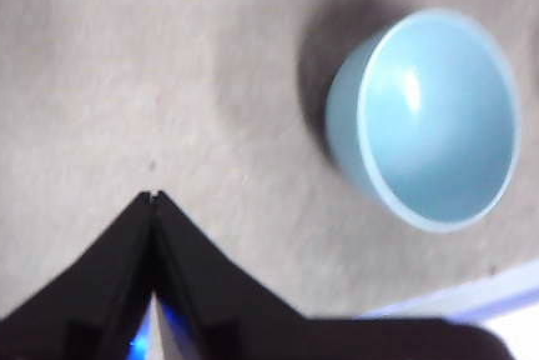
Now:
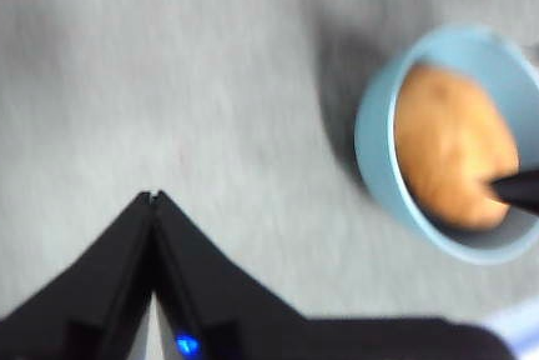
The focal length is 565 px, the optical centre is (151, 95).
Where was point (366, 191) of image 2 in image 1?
[332, 162]
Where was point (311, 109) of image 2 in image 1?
[289, 76]
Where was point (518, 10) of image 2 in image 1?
[498, 14]
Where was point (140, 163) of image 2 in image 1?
[118, 102]
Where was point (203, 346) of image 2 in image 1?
on the gripper
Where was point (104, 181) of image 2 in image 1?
[81, 114]
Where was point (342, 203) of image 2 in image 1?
[308, 170]
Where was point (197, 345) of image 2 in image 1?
on the gripper
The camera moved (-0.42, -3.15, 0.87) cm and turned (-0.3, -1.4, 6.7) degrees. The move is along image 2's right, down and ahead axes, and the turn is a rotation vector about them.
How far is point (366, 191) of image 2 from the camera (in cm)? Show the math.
Match in image 1: (332, 162)
Lens distortion: small
Corrected for the turn = (332, 162) rotated by (0.3, 1.4, -6.7) degrees = (354, 137)
Parallax in y = 137 − 191 = -54 px
Pixels from centre = 137 − 95 = 42 px
Depth = (focal length × move down − pixels from centre × move ahead) / parallax = (565 × (-3.15) − 42 × 0.87) / (-54) = (-1779.75 − 36.54) / (-54) = -1816.29 / (-54) = 33.6 cm
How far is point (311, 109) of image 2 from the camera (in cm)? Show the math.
Match in image 1: (289, 76)
Lens distortion: small
Corrected for the turn = (289, 76) rotated by (0.3, 1.4, -6.7) degrees = (300, 56)
Parallax in y = 56 − 109 = -53 px
Pixels from centre = 56 − 95 = -39 px
Depth = (focal length × move down − pixels from centre × move ahead) / parallax = (565 × (-3.15) − (-39) × 0.87) / (-53) = (-1779.75 − (-33.93)) / (-53) = -1745.82 / (-53) = 32.9 cm
